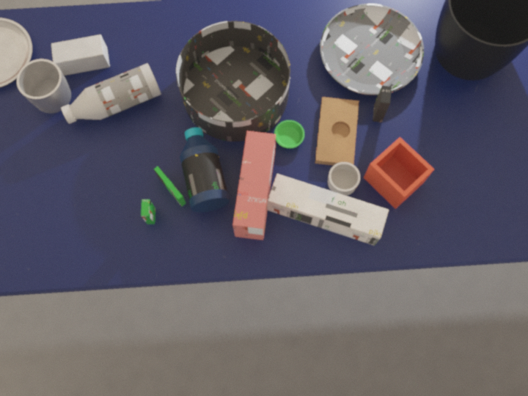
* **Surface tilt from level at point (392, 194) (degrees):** 90
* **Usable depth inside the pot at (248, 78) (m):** 0.07
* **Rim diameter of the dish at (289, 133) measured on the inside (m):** 0.05
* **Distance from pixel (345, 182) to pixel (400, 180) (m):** 0.09
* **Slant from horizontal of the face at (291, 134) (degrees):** 0
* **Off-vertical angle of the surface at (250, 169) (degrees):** 90
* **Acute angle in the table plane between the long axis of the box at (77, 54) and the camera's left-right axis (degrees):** 12
